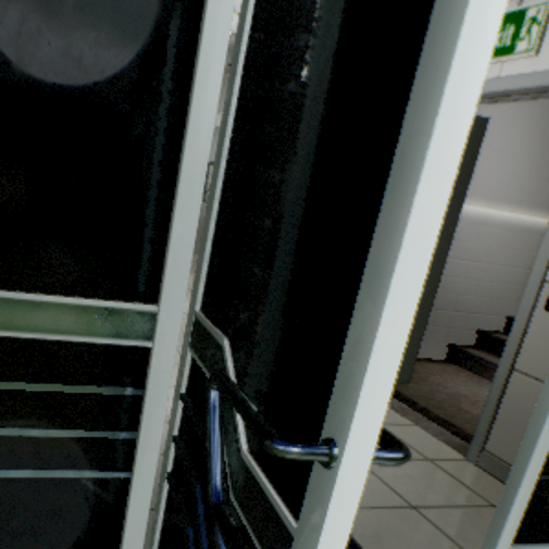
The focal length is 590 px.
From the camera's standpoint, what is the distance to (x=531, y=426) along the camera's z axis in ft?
8.17

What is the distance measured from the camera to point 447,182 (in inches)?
32.9

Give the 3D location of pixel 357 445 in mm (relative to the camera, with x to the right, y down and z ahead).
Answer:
(117, 255, 871)

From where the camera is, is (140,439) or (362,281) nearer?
(362,281)

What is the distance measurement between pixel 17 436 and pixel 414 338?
397 cm

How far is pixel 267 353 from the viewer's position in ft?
4.01

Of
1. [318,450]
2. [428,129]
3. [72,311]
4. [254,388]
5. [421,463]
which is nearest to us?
[428,129]

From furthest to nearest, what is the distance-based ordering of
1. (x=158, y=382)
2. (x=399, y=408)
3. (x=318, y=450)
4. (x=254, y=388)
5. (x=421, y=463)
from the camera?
(x=399, y=408) > (x=421, y=463) > (x=158, y=382) > (x=254, y=388) > (x=318, y=450)

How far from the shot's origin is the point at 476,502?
3127 millimetres

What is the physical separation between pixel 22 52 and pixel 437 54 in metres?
1.03

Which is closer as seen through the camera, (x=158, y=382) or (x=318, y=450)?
(x=318, y=450)

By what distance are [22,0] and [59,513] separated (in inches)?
55.7

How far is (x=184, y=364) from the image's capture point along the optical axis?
1757 mm

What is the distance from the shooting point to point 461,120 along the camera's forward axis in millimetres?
827

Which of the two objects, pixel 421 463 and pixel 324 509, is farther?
pixel 421 463

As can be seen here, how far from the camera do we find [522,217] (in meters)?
6.43

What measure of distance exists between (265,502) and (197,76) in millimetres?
1086

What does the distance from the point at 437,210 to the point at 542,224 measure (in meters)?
6.19

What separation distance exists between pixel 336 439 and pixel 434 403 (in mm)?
4116

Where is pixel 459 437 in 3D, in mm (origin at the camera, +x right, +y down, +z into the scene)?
(1195, 1116, 4078)

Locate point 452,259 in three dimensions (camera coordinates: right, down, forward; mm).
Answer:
(1634, -67, 6186)

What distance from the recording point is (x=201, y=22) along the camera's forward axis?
63.4 inches

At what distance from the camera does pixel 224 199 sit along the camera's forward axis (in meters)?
1.65
